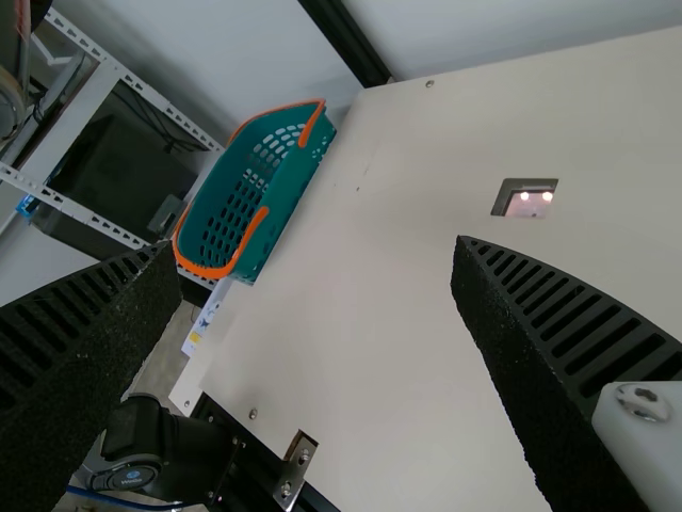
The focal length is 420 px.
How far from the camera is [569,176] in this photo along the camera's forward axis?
43.6 cm

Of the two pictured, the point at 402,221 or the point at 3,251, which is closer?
the point at 402,221

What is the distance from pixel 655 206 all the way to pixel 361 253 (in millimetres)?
330

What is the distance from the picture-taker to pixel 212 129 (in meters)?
1.443

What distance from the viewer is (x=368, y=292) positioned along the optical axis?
53.5cm

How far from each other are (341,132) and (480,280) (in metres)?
0.706

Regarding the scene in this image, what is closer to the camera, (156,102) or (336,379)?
(336,379)

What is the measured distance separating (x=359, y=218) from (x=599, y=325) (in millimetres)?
548

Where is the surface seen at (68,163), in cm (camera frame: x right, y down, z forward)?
(-76.7, -25.8, 116.5)

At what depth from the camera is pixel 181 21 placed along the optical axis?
3.117 feet

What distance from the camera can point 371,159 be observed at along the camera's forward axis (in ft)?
2.179

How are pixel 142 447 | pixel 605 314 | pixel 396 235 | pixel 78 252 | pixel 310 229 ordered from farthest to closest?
pixel 78 252 → pixel 310 229 → pixel 396 235 → pixel 142 447 → pixel 605 314

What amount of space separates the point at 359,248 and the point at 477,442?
29.5 centimetres

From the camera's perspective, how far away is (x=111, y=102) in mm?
1259

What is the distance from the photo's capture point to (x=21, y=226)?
1.238 meters

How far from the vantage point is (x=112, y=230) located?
1.134m

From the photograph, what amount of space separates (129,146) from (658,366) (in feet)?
4.409

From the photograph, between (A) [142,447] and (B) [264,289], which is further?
(B) [264,289]

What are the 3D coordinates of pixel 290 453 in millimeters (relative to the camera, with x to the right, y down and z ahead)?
(-60, 234, 491)

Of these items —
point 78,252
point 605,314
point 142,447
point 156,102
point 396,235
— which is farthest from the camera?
point 78,252

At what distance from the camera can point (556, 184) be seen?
442 millimetres

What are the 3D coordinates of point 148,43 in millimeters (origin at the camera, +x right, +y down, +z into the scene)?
(-523, -575, 1123)

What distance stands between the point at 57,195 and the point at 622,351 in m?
1.249
